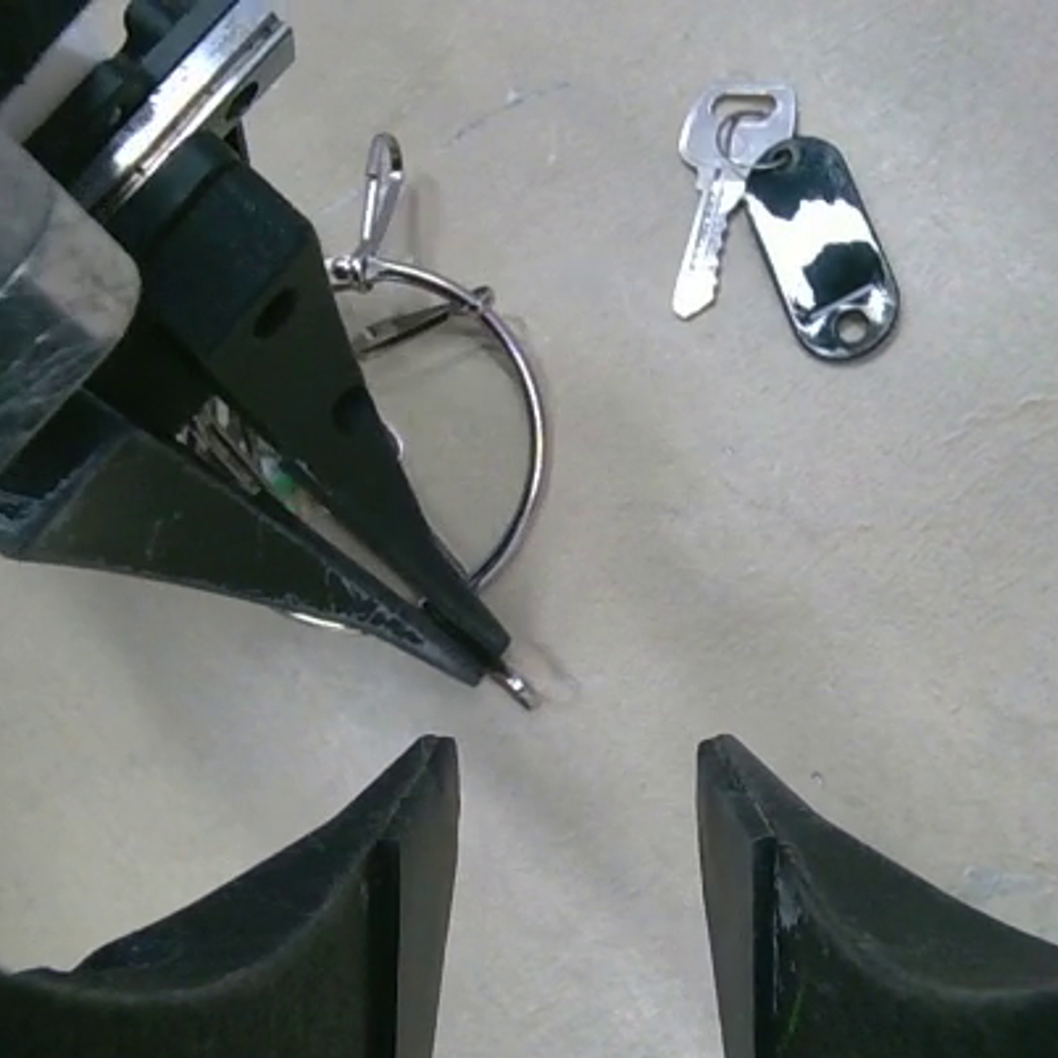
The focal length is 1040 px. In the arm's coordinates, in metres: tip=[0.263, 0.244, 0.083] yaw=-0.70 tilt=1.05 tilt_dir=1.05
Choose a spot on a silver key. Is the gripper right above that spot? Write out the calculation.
Silver key: at (719, 146)
Spot straight below the gripper: (685, 761)
Gap right in the picture ≈ 0.011 m
Gap up in the picture ≈ 0.134 m
Picture right, in the arm's axes = (cos(yaw), sin(yaw)) = (cos(-0.70), sin(-0.70)) = (0.765, -0.644)
Picture up, in the arm's axes = (-sin(yaw), cos(yaw)) = (0.644, 0.765)
Move = gap right * picture right + gap up * picture up = 0.011 * (0.765, -0.644) + 0.134 * (0.644, 0.765) = (0.095, 0.095) m
Goal = tip + move = (0.263, 0.244) + (0.095, 0.095) = (0.358, 0.339) m
Length of the move = sqrt(0.095^2 + 0.095^2) = 0.134 m
Lined up (within 0.02 m)? 0.134 >= 0.02, so no
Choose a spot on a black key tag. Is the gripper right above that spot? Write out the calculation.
Black key tag: at (825, 256)
Spot straight below the gripper: (685, 761)
Gap right in the picture ≈ 0.034 m
Gap up in the picture ≈ 0.104 m
Picture right, in the arm's axes = (cos(yaw), sin(yaw)) = (cos(-0.70), sin(-0.70)) = (0.765, -0.644)
Picture up, in the arm's axes = (-sin(yaw), cos(yaw)) = (0.644, 0.765)
Move = gap right * picture right + gap up * picture up = 0.034 * (0.765, -0.644) + 0.104 * (0.644, 0.765) = (0.093, 0.058) m
Goal = tip + move = (0.263, 0.244) + (0.093, 0.058) = (0.356, 0.302) m
Length of the move = sqrt(0.093^2 + 0.058^2) = 0.110 m
Lined up (within 0.02 m)? 0.110 >= 0.02, so no
